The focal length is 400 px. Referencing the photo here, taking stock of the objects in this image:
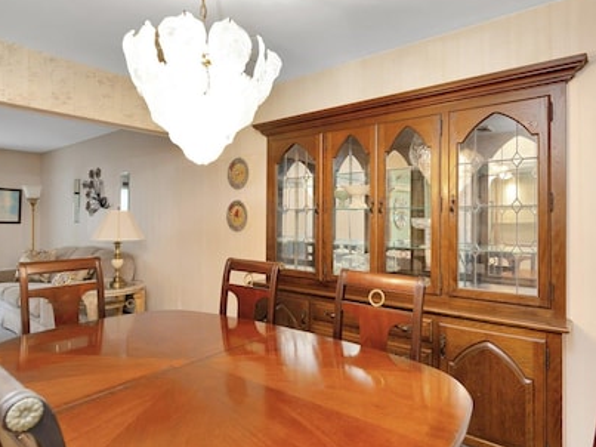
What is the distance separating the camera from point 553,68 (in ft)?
6.14

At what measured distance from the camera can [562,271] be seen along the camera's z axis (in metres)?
1.90

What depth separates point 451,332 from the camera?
2101 mm

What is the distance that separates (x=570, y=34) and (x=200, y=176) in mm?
2948

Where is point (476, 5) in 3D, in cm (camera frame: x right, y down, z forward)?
(91, -111, 203)

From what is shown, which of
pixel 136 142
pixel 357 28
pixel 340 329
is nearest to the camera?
pixel 340 329

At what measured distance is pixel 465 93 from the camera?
213 cm

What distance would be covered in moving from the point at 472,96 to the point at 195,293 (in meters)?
2.89

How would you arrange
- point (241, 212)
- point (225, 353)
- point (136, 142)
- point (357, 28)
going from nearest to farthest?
point (225, 353), point (357, 28), point (241, 212), point (136, 142)

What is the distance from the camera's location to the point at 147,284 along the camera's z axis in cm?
447

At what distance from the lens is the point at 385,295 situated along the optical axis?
2452mm

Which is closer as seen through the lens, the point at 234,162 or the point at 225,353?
the point at 225,353

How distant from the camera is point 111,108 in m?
3.09

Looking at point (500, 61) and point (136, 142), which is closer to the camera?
point (500, 61)

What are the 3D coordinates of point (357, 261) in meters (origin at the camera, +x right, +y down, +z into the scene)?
(0.39, 0.25, 2.63)

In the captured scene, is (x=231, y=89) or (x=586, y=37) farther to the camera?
(x=586, y=37)

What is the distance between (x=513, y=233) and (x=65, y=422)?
2034 mm

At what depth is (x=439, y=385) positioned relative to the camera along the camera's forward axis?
1210 millimetres

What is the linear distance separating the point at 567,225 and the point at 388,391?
53.5 inches

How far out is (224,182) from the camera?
352 centimetres

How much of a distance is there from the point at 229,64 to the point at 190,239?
8.67 ft

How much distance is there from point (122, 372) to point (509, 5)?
239cm

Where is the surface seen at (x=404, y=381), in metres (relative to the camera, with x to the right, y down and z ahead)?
(0.33, 0.49, 1.24)
